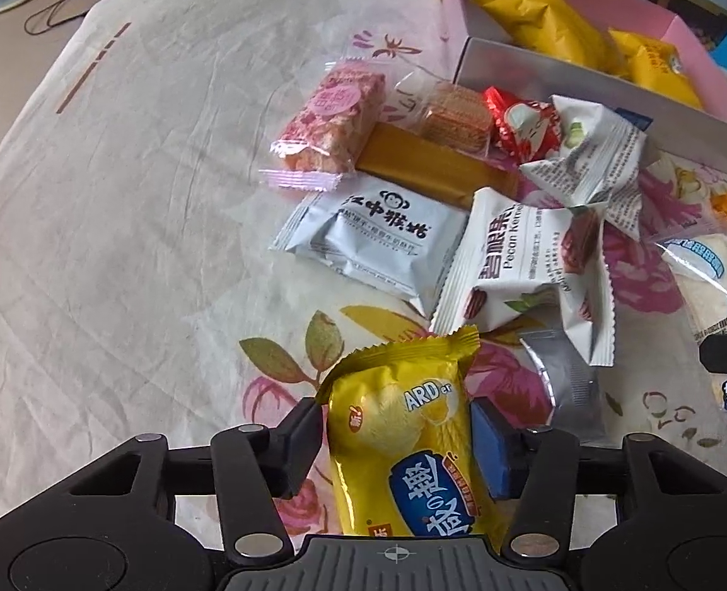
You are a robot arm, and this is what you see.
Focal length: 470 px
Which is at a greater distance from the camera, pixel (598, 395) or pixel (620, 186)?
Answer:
pixel (620, 186)
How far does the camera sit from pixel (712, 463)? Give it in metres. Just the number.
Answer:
0.178
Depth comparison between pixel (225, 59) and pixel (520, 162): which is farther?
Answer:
pixel (225, 59)
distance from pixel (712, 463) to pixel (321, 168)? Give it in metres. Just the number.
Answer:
0.250
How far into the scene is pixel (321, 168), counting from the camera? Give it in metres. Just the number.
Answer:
0.225
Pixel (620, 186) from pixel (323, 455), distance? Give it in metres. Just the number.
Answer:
0.196
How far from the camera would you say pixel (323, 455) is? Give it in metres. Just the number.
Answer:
0.175
